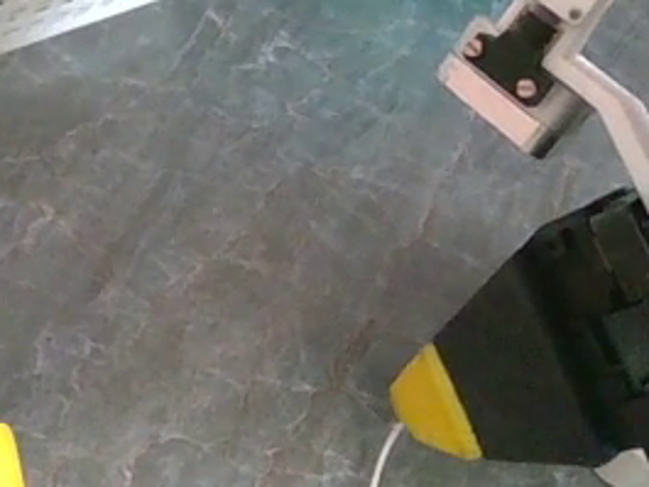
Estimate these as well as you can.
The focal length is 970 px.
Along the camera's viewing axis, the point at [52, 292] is 31.6 centimeters out.
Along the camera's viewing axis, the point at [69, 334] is 31.0 centimeters out.
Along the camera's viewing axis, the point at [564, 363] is 25.9 centimeters out.
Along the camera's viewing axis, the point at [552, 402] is 26.1 centimeters out.
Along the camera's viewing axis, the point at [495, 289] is 26.4 centimeters out.
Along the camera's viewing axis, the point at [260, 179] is 36.5 centimeters out.
